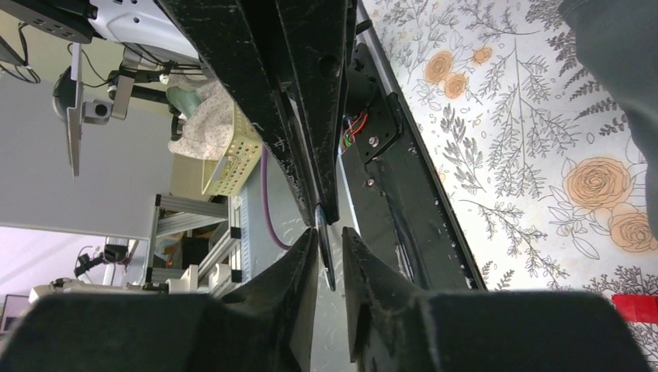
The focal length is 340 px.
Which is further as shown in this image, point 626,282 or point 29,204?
point 29,204

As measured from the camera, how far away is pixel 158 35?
1.143 ft

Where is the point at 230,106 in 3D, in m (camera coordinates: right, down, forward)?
(-0.241, -0.197, 0.791)

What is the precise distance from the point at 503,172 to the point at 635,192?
9.4cm

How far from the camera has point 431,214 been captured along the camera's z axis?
35.9 centimetres

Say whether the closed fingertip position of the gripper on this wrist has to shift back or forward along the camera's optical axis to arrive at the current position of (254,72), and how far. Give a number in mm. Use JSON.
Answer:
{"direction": "back", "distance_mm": 37}

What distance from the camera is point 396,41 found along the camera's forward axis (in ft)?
1.52

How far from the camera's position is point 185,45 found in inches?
14.24

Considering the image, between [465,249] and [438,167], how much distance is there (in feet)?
0.30

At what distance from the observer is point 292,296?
0.07 metres

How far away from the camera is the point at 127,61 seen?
0.69m

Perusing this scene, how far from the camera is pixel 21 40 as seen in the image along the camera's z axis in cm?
64.0

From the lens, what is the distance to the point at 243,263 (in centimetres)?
75.3

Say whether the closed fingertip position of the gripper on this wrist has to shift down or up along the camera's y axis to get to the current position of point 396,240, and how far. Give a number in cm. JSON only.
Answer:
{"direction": "down", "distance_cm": 4.0}

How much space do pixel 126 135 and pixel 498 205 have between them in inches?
91.81

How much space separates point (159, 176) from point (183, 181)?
15.4cm

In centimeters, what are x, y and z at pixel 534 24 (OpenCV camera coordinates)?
(18.7, -15.4, 30.8)

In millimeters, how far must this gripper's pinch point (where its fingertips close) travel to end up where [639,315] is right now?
201

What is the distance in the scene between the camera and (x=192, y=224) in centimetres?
244.9

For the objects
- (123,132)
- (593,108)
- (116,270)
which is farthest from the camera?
(116,270)

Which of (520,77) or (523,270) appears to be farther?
(520,77)

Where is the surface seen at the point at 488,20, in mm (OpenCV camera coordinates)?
(164, -178, 349)

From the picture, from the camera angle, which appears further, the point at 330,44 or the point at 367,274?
the point at 330,44

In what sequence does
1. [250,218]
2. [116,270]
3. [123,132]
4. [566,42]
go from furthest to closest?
[116,270]
[123,132]
[250,218]
[566,42]

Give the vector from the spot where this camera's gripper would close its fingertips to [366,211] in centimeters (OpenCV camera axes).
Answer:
(4.6, 1.1, 29.0)

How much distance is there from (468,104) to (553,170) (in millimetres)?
114

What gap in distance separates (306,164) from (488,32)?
1.006 ft
